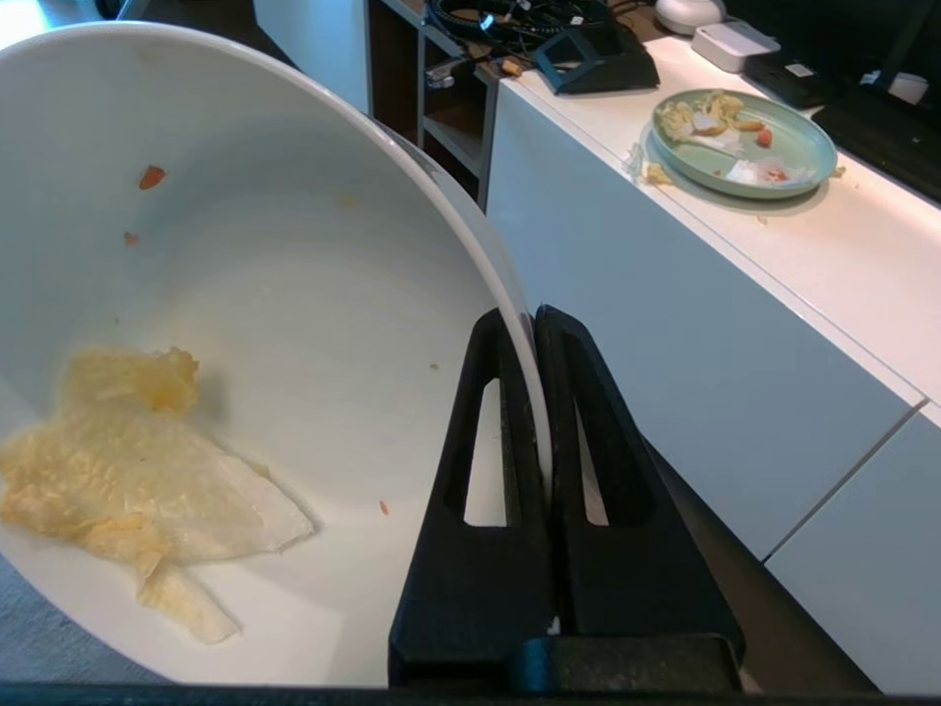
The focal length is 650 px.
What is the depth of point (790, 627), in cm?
79.0
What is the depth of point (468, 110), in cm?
101.1
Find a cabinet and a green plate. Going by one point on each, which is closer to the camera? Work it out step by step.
Cabinet: pixel (716, 315), depth ≈ 64.3 cm
Green plate: pixel (745, 144), depth ≈ 71.9 cm
Depths: 64.3 < 71.9
Closer to the camera: cabinet
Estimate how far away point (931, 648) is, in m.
0.582
